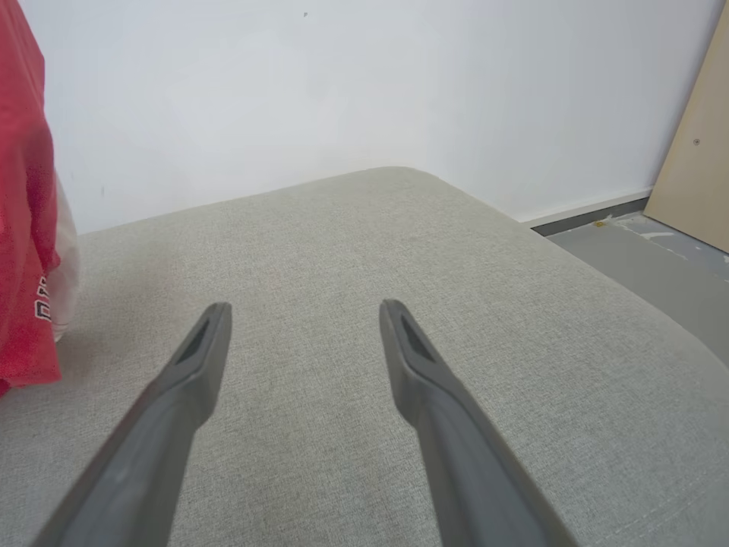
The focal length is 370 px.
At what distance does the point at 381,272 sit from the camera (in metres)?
0.328

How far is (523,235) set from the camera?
0.392 meters

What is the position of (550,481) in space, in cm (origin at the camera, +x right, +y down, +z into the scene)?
(9.6, 10.7, 19.3)

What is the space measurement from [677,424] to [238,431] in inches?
10.06

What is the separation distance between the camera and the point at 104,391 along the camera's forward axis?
22.3 centimetres

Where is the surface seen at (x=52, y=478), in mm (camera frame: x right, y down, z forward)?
(-177, 117, 179)

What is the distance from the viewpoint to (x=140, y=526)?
51 millimetres

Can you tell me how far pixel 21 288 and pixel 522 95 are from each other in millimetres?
849

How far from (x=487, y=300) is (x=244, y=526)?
22.8cm

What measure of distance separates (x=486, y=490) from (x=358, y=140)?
702 mm

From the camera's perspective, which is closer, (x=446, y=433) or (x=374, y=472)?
(x=446, y=433)

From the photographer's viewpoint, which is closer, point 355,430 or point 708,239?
point 355,430

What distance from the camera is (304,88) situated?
627 mm

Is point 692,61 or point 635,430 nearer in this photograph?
point 635,430

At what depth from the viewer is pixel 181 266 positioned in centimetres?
33.6

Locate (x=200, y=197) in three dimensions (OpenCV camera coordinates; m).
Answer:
(-0.291, -0.137, 0.640)

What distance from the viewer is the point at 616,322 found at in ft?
0.930

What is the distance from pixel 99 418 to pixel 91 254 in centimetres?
23.2

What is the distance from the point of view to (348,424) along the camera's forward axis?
0.214 meters

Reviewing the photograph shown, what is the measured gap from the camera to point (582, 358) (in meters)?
0.255

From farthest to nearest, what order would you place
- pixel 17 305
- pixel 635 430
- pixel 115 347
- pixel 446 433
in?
pixel 115 347
pixel 635 430
pixel 17 305
pixel 446 433

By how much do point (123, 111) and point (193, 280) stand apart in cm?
40.3

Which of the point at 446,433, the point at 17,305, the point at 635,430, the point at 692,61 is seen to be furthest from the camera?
the point at 692,61
